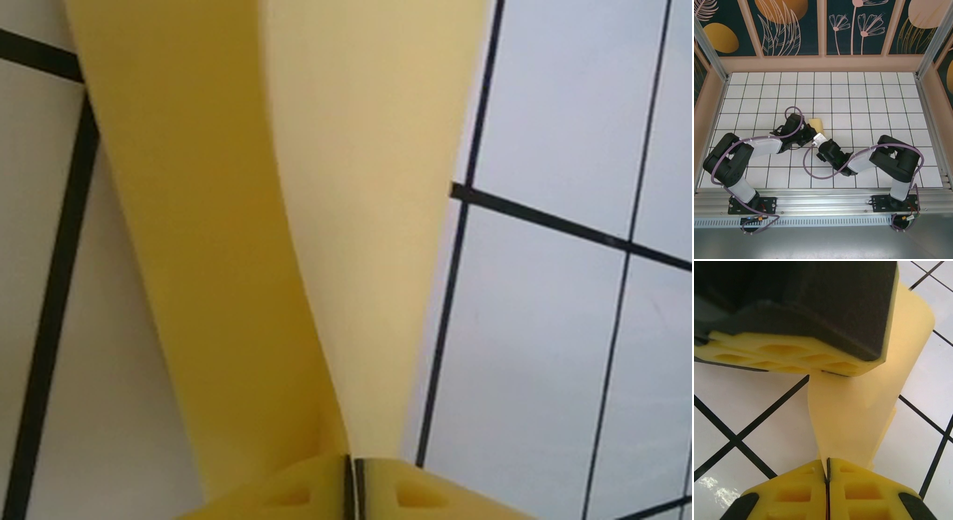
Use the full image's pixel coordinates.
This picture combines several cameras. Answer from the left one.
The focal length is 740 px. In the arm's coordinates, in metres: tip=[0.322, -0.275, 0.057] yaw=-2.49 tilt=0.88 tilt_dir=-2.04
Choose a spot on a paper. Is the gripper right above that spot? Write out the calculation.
Paper: pixel (309, 109)
Spot straight below the gripper: (149, 404)
Error right in the picture ≈ 0.036 m
Error up in the picture ≈ 0.051 m
Picture right, in the arm's axes = (cos(yaw), sin(yaw)) = (cos(-2.49), sin(-2.49)) = (-0.795, -0.606)
Picture up, in the arm's axes = (-sin(yaw), cos(yaw)) = (0.606, -0.795)
Move = error right * picture right + error up * picture up = 0.036 * (-0.795, -0.606) + 0.051 * (0.606, -0.795) = (0.002, -0.062) m
New position = tip + move = (0.322, -0.275) + (0.002, -0.062) = (0.324, -0.337) m
Length of the move = sqrt(0.002^2 + (-0.062)^2) = 0.062 m
Lined up (within 0.02 m)? 0.062 >= 0.02, so no
